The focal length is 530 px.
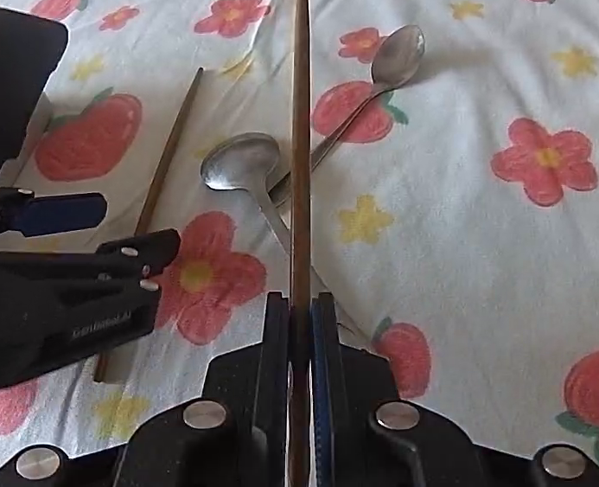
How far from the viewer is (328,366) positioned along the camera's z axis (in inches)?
3.81

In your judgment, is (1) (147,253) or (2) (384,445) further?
(1) (147,253)

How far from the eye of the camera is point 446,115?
27.3 cm

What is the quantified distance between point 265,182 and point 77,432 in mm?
154

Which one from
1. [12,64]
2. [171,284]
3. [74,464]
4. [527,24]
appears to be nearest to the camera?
[74,464]

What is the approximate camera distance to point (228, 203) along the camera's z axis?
10.53 inches

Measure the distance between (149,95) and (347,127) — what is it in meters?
0.138

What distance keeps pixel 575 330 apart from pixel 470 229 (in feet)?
0.219

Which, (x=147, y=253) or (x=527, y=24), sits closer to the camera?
(x=147, y=253)

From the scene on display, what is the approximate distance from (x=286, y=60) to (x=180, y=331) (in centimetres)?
18.3

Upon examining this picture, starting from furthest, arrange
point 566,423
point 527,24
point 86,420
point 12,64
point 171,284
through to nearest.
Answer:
point 527,24 → point 171,284 → point 86,420 → point 566,423 → point 12,64

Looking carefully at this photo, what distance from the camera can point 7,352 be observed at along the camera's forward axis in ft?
0.428

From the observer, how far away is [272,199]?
263 millimetres

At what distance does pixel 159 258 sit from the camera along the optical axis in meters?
0.231

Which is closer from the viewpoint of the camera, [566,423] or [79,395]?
[566,423]

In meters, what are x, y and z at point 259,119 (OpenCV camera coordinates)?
(-0.023, -0.070, 0.297)

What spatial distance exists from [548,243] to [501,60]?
128 mm

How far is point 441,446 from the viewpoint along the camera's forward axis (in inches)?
2.96

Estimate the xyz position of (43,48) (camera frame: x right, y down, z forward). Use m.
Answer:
(-0.066, -0.048, 0.119)

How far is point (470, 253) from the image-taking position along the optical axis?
228 millimetres

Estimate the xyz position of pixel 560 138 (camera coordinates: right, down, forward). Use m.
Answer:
(0.136, -0.051, 0.250)

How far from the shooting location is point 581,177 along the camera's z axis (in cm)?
23.6

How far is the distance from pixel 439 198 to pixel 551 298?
72 mm
